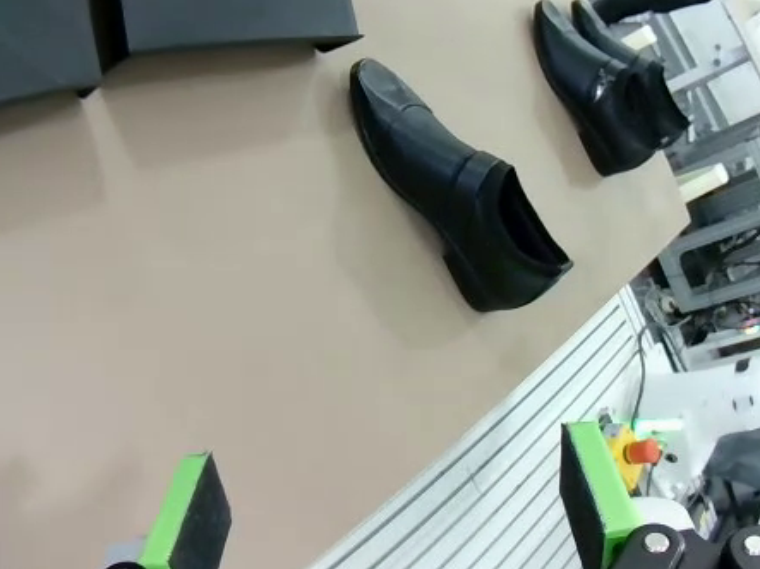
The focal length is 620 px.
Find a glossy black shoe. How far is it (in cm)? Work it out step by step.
Location: (503, 257)
Endpoints: (369, 60), (534, 298)
Size in pixels = √((534 − 369)² + (298 − 60)²) = 290 px
Actual size ≈ 26.9 cm
Depth = focal length × actual size ÷ size in pixels = 620 × 26.9 ÷ 290 = 57.5 cm
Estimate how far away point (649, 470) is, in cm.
91.0
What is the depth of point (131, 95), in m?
0.434
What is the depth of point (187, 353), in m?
0.416
